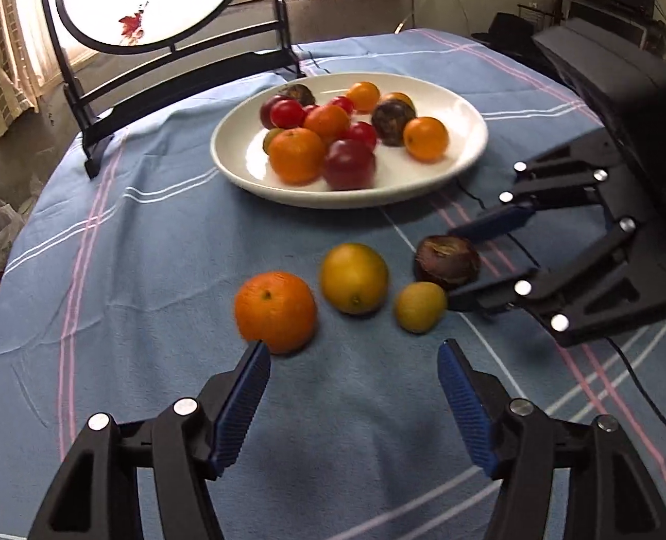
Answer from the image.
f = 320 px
| farther from camera (the surface at (121, 190) vs the surface at (527, 323)) | The surface at (121, 190) |
| d(the surface at (345, 469), the surface at (121, 190)) | 13.8 inches |
| distance camera to the surface at (432, 398) | 5.6 inches |
| the surface at (345, 469) distance from viewpoint | 4.9 inches |
| Euclidean the surface at (432, 398)–the surface at (466, 385) | 2.5 inches |
| Euclidean the surface at (409, 342)–the surface at (194, 22) | 19.5 inches |
| the surface at (466, 385) or the surface at (194, 22) farther away | The surface at (194, 22) |
| distance camera to the surface at (409, 342) | 6.4 inches |
